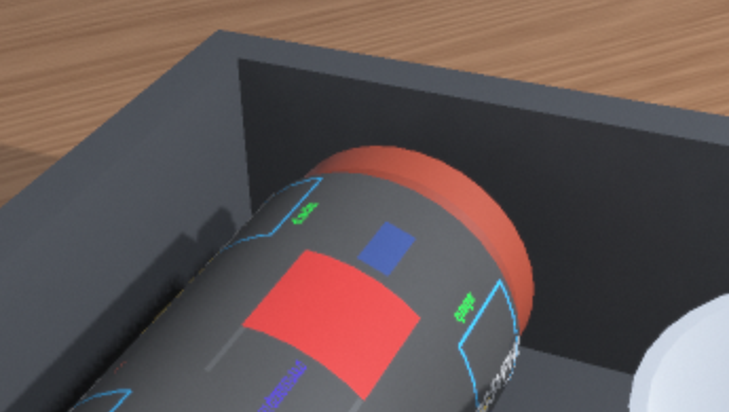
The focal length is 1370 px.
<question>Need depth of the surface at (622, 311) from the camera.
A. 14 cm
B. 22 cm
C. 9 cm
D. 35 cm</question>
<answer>D.</answer>
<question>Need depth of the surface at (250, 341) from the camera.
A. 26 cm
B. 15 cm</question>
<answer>A.</answer>
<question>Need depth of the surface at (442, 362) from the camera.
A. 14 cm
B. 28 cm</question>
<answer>B.</answer>
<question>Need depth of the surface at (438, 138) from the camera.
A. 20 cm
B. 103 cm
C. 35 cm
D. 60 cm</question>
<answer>C.</answer>
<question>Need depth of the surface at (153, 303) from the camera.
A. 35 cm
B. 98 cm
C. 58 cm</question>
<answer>A.</answer>
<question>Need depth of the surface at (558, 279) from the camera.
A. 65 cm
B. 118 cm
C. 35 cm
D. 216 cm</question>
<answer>C.</answer>
